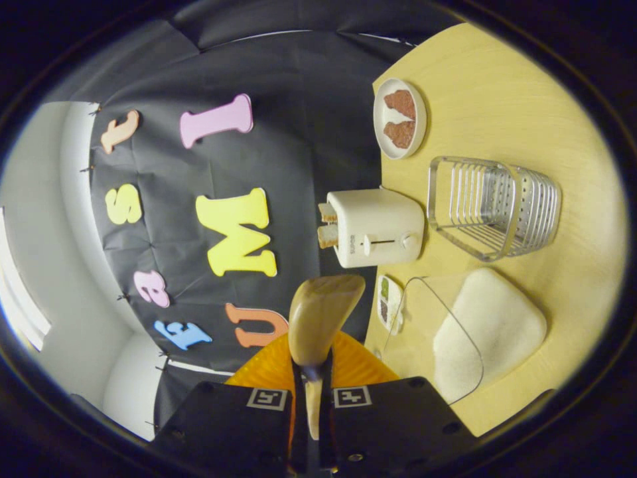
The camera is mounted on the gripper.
Query: What's the distance to the white toaster at (373, 227) from the camera position?
a) 1667 mm
b) 3631 mm
c) 352 mm
d) 766 mm
Result: c
Query: Give me the depth of the spot at pixel (322, 330).
a) 50 mm
b) 95 mm
Result: b
Query: Distance of the spoon at (320, 318) from camera < 200 mm?
a) Yes
b) No
Result: a
Query: I need to know which of the spot at pixel (388, 354) and the spot at pixel (255, 254) is farther from the camera.
a) the spot at pixel (255, 254)
b) the spot at pixel (388, 354)
Result: a
Query: Find the real distance, not the image one, between the white toaster at (373, 227) and the spoon at (320, 318).
a) 181 mm
b) 282 mm
Result: b
Query: Is the spot at pixel (413, 305) set back farther from the camera than the spot at pixel (286, 227)?
a) No
b) Yes
Result: a
Query: How far is the spot at pixel (383, 160) from where the picture was taken?
a) 531 mm
b) 306 mm
Result: a
Query: Give me the depth of the spot at pixel (253, 232).
a) 745 mm
b) 1318 mm
Result: a
